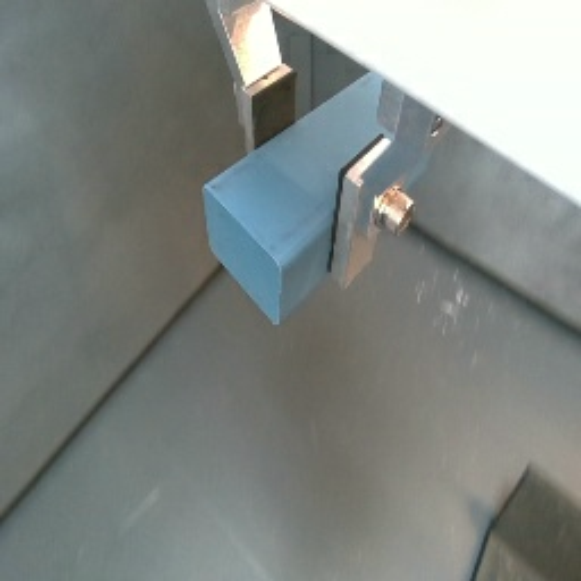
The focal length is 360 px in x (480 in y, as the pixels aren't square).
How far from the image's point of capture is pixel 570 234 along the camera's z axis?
0.27 meters

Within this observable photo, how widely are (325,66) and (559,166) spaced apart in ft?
1.11

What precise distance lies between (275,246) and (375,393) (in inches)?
7.06

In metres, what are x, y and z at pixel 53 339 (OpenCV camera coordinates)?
(-0.161, 0.024, 0.246)

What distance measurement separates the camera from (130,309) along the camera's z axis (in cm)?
27.4

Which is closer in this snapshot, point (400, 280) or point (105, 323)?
point (105, 323)

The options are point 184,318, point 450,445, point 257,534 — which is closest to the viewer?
point 257,534

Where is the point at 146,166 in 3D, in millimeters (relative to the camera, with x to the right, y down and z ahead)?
(-107, -74, 276)

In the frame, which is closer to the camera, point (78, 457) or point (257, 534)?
point (257, 534)

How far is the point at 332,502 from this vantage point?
234 mm

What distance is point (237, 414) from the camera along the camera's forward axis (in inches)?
10.33

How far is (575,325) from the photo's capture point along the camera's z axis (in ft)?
0.90

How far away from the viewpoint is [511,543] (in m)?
0.21

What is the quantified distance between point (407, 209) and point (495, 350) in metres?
0.22

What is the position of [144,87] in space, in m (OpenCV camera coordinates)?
(-0.108, -0.120, 0.274)

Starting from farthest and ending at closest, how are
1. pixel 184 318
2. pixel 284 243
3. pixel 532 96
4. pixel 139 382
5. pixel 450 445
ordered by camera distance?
pixel 184 318 > pixel 139 382 > pixel 450 445 > pixel 284 243 > pixel 532 96

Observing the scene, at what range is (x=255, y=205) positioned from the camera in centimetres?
12.5

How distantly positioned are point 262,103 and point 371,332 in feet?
0.62

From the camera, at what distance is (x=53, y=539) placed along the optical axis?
0.753 feet

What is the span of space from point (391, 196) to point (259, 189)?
0.151ft

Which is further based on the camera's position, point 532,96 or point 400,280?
point 400,280

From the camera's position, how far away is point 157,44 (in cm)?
27.9

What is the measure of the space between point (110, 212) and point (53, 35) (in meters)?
0.09
